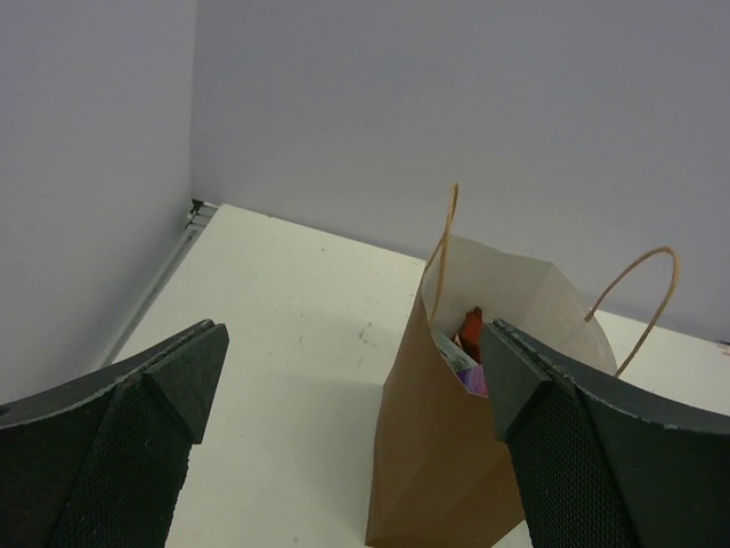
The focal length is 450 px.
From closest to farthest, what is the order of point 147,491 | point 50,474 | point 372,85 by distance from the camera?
point 50,474 < point 147,491 < point 372,85

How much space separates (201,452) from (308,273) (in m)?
0.339

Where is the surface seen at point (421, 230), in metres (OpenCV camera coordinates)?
(0.091, -0.089, 0.830)

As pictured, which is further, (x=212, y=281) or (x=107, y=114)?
(x=212, y=281)

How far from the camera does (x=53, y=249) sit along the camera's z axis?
0.439 meters

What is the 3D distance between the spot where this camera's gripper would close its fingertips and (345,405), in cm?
45.4

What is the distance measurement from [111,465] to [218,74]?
2.324 ft

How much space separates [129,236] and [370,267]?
15.17 inches

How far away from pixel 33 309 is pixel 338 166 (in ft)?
1.583

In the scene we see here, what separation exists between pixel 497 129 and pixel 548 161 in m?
0.104

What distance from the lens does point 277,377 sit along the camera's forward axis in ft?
1.915

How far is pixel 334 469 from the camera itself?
512mm

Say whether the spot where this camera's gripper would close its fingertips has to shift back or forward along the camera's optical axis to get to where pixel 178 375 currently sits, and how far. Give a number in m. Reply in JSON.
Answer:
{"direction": "back", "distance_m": 0.029}

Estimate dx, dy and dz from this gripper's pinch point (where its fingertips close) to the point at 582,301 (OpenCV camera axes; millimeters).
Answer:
(209, -1, 275)

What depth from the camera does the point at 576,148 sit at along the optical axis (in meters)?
0.708

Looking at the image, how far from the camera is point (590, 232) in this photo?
0.805m

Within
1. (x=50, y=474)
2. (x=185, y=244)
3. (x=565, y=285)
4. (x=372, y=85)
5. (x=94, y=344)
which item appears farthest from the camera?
(x=185, y=244)

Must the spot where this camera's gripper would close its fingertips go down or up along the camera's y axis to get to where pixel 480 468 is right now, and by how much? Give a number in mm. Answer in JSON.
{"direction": "down", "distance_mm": 119}

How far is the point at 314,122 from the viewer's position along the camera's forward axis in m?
0.715

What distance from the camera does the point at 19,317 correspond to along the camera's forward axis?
0.416m

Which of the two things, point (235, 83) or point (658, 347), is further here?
point (658, 347)

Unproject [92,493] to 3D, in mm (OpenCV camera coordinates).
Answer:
(-54, 42, 86)

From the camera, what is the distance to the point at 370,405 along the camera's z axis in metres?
0.588

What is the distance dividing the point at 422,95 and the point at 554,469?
2.209 feet

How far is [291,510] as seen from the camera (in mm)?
467

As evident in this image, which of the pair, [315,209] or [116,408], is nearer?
[116,408]

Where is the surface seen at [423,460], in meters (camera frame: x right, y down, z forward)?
(0.041, 0.145, 0.350)
